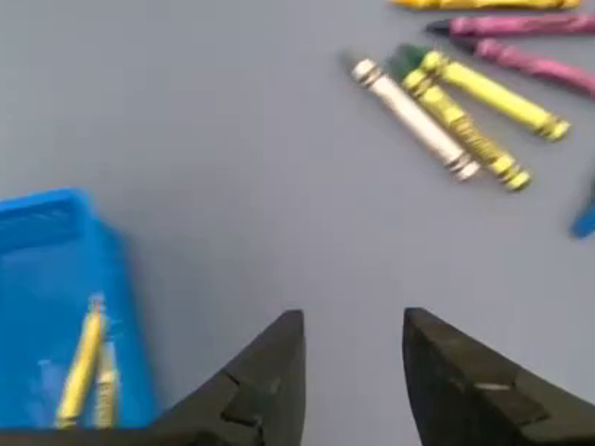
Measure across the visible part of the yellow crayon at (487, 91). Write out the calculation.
Actual size ≈ 9.0 cm
Endpoints: (404, 45), (563, 134)
Size in the image = √((563 - 404)² + (134 - 45)²) = 182 px
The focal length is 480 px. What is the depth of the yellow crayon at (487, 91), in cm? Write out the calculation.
Distance = focal length × actual size / size in the image = 480 × 9.0 / 182 = 23.7 cm
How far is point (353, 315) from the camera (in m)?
0.241
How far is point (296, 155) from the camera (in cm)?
23.8
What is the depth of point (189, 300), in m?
0.240
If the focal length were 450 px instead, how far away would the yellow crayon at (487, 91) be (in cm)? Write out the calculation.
Distance = focal length × actual size / size in the image = 450 × 9.0 / 182 = 22.3 cm
